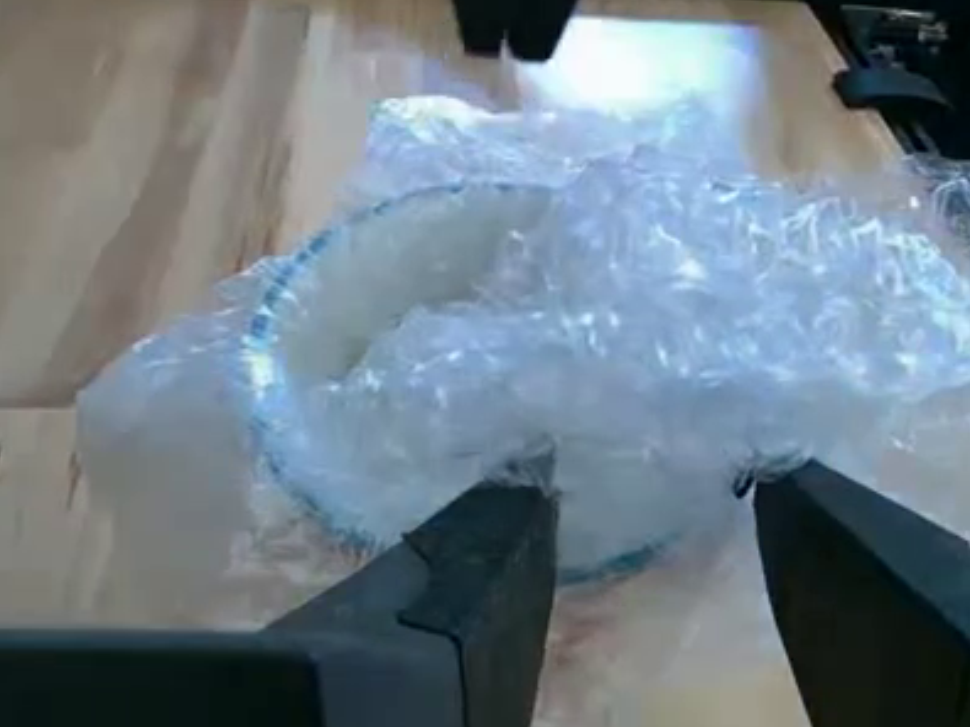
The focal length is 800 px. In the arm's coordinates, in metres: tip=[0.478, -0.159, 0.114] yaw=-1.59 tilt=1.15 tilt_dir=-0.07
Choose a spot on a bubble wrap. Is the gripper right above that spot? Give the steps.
Bubble wrap: at (760, 322)
Where the gripper would land: (642, 488)
Offset right in the picture: about 0.015 m
Offset up in the picture: about 0.016 m
Picture right, in the arm's axes = (cos(yaw), sin(yaw)) = (cos(-1.59), sin(-1.59)) = (-0.019, -1.000)
Picture up, in the arm's axes = (-sin(yaw), cos(yaw)) = (1.000, -0.019)
Move = offset right * picture right + offset up * picture up = 0.015 * (-0.019, -1.000) + 0.016 * (1.000, -0.019) = (0.016, -0.015) m
Goal = tip + move = (0.478, -0.159) + (0.016, -0.015) = (0.494, -0.174) m
Length of the move = sqrt(0.016^2 + (-0.015)^2) = 0.022 m
Lined up (within 0.02 m)? 0.022 >= 0.02, so no
